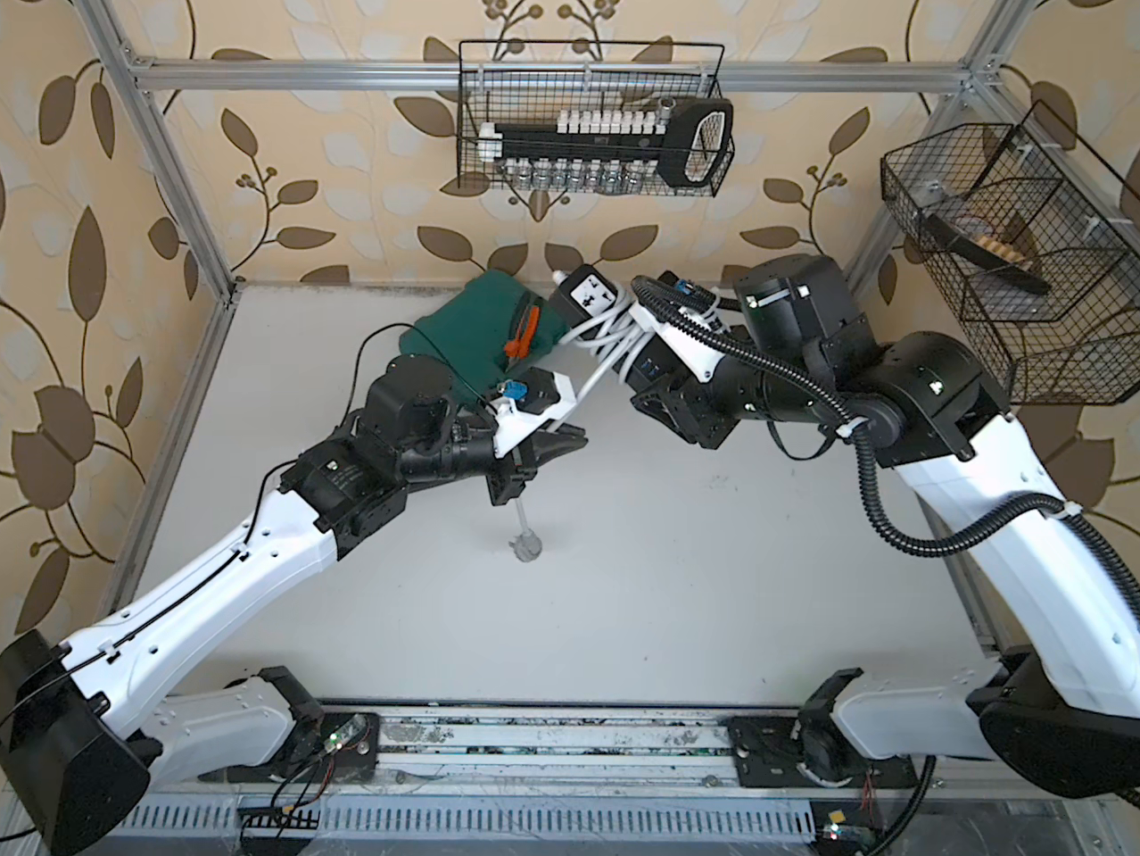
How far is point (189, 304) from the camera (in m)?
1.170
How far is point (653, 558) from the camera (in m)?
0.907
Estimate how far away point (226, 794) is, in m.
0.728
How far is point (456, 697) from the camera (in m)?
0.796
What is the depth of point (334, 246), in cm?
120.1
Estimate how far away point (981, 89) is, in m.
0.894
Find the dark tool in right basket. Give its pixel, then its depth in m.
(996, 253), 0.760 m
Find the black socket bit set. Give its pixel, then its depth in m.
(684, 143), 0.855 m
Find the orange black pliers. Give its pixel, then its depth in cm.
(516, 351), 106.9 cm
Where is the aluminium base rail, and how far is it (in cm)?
(413, 775), 74.0 cm
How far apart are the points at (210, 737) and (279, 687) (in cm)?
13.0
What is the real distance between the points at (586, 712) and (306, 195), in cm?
88.5
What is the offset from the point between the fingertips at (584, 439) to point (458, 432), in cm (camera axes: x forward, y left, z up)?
-6.6, 12.2, 1.5
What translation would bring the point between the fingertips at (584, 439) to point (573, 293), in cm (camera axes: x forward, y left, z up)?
-3.4, 1.6, 14.3
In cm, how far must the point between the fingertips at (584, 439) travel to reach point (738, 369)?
18.4
